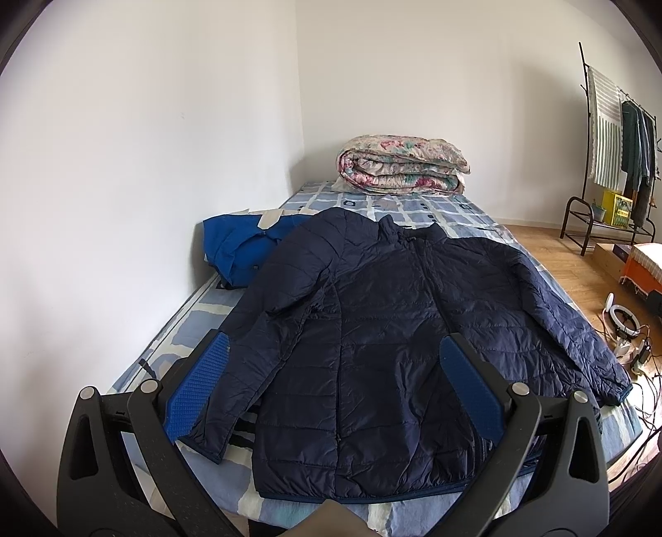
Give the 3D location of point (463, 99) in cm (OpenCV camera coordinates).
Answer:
(97.0, -120.2, 138.5)

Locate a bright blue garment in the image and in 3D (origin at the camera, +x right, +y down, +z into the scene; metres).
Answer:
[243, 248], at (-0.212, -0.036, 0.589)

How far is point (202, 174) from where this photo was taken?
0.662m

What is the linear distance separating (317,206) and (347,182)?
0.260m

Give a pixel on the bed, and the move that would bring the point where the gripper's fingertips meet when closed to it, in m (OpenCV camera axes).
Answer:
(397,207), offset (0.294, -0.282, 0.946)

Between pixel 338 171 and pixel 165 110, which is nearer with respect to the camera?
pixel 165 110

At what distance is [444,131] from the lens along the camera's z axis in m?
1.526

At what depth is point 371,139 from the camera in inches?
47.82

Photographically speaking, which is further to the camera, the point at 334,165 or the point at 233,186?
the point at 334,165

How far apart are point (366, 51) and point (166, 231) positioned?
69.71 inches

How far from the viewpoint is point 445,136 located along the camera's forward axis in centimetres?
154.1

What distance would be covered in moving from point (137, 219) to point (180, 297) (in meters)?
0.242

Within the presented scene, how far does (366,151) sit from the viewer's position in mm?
1180

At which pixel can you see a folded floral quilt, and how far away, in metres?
(401, 165), 1.202 metres

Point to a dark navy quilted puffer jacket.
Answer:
[392, 331]

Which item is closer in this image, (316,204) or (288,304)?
(288,304)

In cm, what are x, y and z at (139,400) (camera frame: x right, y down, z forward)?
(-6.2, 4.4, 5.4)

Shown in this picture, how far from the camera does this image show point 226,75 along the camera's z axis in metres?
0.665

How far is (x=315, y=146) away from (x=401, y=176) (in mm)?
778

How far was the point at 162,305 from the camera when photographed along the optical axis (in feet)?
1.689

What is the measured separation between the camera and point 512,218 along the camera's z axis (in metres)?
1.683
